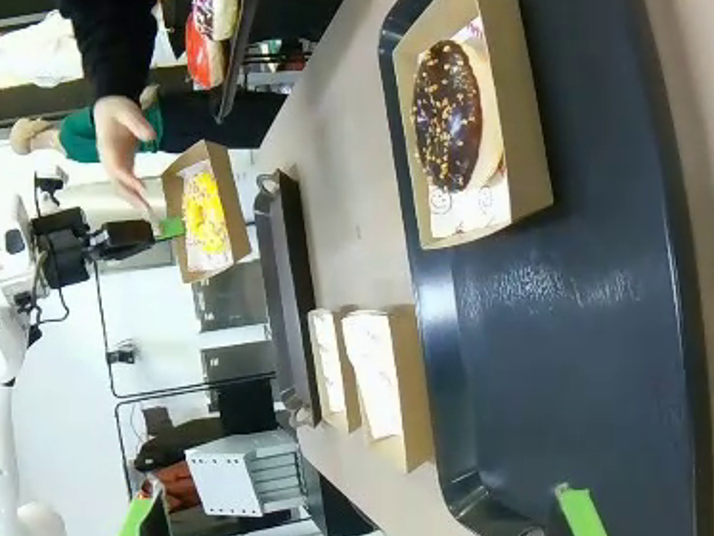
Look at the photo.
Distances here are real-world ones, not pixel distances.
(1) How far is pixel x=496, y=43 located from pixel x=192, y=301?
Solution: The real-world distance between pixel x=496, y=43 and pixel x=192, y=301 is approximately 429.5 cm.
(2) If I'm looking through this camera, how far away is pixel x=316, y=349?
Solution: Pixel x=316, y=349 has a depth from the camera of 90.6 cm.
(3) How far does the camera sit from pixel x=598, y=435?
Solution: From where the picture was taken, pixel x=598, y=435 is about 35.0 cm away.
(4) Is pixel x=496, y=43 further back in the scene than pixel x=443, y=293?
Solution: No.
(5) Which one is less deep in the scene, pixel x=230, y=424 or pixel x=192, y=301?
Solution: Of pixel x=230, y=424 and pixel x=192, y=301, the camera is closer to pixel x=230, y=424.
(6) Camera distance of pixel x=318, y=14?
Solution: Along the camera's viewing axis, pixel x=318, y=14 is 256.8 cm out.
